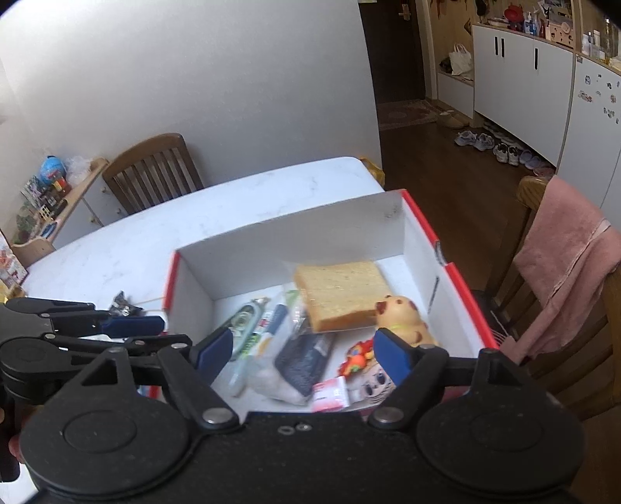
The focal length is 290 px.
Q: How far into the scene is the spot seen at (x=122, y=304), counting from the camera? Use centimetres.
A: 40.3
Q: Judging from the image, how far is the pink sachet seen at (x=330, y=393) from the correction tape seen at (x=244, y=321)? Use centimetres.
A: 14.7
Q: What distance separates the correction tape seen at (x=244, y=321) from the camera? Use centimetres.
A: 34.8
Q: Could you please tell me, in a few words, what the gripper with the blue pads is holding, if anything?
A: Nothing; its jaws are empty.
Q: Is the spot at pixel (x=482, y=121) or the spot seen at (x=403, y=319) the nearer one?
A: spot seen at (x=403, y=319)
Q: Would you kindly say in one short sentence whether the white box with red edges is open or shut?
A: The box is open at the top.
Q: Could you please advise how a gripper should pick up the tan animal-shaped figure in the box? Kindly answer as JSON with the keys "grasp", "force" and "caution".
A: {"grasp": "around the sides of its body, from above", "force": "gentle", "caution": "avoid catching the items beside it or the box wall"}
